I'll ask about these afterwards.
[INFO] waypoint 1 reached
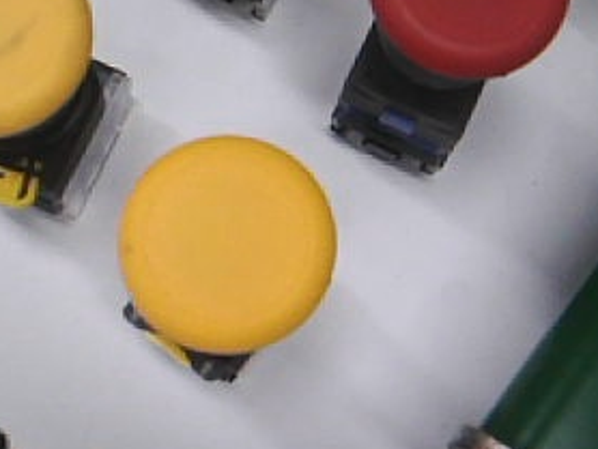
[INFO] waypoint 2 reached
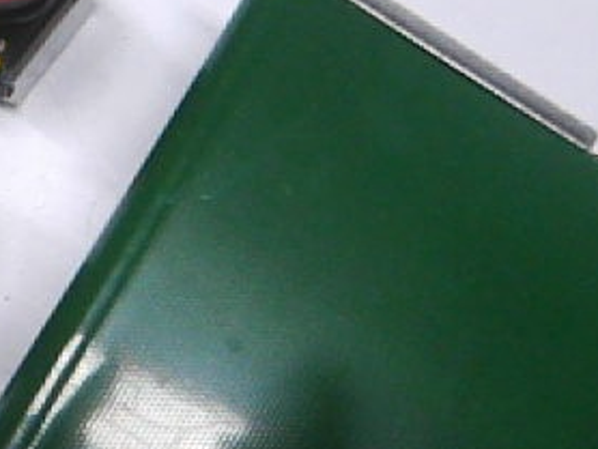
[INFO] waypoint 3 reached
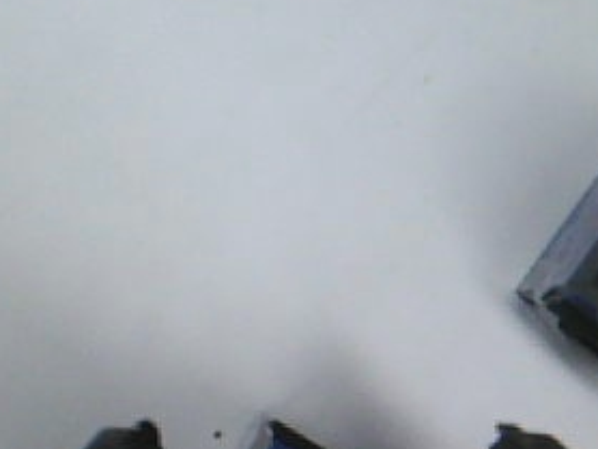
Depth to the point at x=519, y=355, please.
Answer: Approx. 0.180 meters
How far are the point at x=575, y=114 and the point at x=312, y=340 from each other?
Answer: Approx. 0.061 meters
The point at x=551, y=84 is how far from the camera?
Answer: Approx. 0.186 meters
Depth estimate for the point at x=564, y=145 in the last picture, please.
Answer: Approx. 0.185 meters
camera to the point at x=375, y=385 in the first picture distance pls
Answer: Approx. 0.254 meters
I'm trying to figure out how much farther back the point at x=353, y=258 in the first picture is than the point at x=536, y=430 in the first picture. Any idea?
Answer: Approx. 0.075 meters
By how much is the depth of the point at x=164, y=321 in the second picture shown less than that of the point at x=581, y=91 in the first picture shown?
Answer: 0.071 meters
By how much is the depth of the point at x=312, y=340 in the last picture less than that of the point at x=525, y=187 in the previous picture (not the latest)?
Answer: 0.045 meters
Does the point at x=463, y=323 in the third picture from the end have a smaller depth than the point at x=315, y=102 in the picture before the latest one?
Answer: No
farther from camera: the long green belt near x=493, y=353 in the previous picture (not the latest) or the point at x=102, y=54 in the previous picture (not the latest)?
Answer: The point at x=102, y=54 in the previous picture (not the latest)
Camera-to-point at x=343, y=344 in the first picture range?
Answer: Approx. 0.256 meters
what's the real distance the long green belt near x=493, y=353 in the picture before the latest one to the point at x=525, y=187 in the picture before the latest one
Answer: Approx. 0.036 meters
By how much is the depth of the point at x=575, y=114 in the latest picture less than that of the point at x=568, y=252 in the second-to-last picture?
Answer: 0.035 meters
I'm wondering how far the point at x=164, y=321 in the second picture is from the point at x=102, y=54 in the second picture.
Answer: Approx. 0.100 meters
